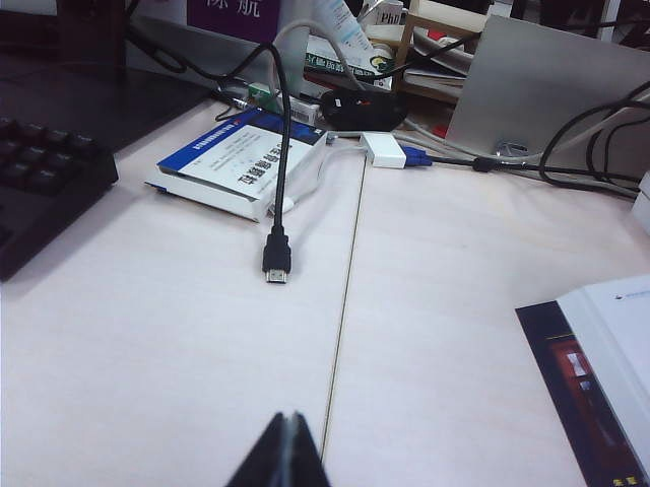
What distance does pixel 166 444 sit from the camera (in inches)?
8.86

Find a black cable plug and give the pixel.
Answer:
[277,260]

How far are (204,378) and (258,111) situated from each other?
0.361 metres

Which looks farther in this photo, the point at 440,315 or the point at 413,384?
the point at 440,315

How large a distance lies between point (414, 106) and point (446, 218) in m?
0.277

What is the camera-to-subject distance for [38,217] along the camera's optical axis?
0.998 feet

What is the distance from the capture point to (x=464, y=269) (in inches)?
15.64

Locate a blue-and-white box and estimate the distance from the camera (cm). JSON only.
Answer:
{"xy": [239, 162], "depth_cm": 42.8}

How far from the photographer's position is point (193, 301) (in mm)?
305

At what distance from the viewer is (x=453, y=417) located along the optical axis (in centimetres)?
27.0

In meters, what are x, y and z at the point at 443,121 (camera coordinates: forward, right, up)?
(0.664, 0.158, 0.178)

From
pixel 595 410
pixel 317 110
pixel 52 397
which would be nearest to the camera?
pixel 52 397

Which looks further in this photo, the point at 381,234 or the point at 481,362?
the point at 381,234

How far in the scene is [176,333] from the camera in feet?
0.924

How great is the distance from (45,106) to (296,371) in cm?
38.7

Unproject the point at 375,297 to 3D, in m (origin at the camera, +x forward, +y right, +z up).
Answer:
(0.344, 0.031, -0.040)

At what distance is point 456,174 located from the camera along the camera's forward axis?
0.559 meters

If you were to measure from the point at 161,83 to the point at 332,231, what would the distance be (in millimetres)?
326

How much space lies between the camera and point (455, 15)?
2.173ft
